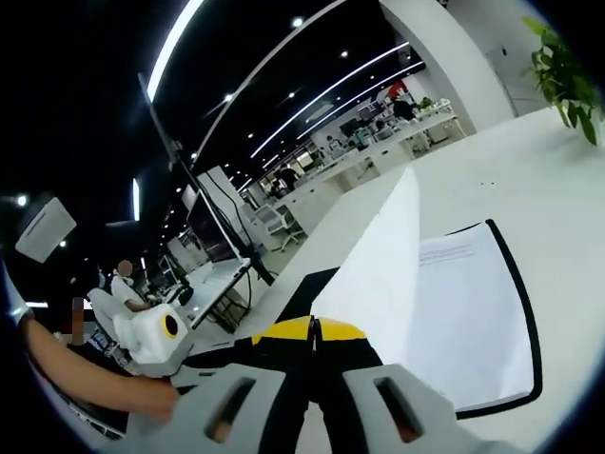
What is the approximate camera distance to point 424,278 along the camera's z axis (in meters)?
0.261

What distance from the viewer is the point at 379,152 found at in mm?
2138

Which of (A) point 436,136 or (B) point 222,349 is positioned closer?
(B) point 222,349

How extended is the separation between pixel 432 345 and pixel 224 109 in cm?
359.7

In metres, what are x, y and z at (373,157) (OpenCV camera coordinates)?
(0.838, -0.835, 2.192)

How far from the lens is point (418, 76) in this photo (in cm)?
419.9

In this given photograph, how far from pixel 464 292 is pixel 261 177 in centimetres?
581.8

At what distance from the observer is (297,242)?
3408 mm

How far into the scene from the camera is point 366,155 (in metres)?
2.361

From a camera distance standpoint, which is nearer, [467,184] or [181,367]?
[181,367]

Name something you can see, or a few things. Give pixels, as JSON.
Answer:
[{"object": "sheet", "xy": [380, 276]}]

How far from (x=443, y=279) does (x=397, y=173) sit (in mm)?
745

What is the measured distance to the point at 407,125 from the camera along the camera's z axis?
251.6 centimetres

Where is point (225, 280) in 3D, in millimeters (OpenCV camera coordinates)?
(-219, 150, 529)

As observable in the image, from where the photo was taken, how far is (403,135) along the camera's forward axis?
207.3cm

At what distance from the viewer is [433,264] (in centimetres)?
27.2

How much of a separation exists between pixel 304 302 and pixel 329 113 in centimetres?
639.9

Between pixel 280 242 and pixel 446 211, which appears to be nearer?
pixel 446 211
